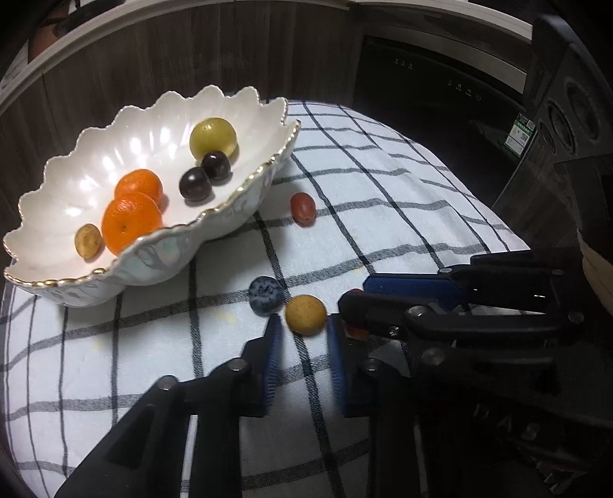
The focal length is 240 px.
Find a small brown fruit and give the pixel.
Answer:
(88, 241)

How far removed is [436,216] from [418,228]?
0.099ft

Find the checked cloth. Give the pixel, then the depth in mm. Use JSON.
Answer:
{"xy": [383, 215], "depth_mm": 186}

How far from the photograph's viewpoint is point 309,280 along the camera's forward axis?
14.9 centimetres

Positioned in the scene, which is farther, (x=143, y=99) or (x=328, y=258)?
(x=143, y=99)

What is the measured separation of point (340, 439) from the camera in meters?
0.09

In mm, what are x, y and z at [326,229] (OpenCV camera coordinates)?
(17, -24, 175)

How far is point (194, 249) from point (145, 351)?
0.07m

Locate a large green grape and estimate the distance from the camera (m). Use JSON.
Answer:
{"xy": [213, 137], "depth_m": 0.178}

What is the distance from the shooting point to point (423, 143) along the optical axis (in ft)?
1.65

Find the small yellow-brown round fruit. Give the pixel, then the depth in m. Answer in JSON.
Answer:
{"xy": [305, 314], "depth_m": 0.119}

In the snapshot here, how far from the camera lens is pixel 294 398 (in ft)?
0.35

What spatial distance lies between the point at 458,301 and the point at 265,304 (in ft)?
0.33

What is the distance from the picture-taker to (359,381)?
0.07 metres

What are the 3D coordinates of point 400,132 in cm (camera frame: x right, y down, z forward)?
(27.9, -37.3, 56.2)

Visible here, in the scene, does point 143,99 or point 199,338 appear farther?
point 143,99

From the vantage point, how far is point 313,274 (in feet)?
0.50

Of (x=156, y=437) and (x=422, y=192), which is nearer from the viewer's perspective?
(x=156, y=437)

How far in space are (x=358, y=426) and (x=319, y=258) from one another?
4.25 inches

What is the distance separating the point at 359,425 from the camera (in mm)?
98

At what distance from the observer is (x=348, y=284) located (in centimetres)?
14.9
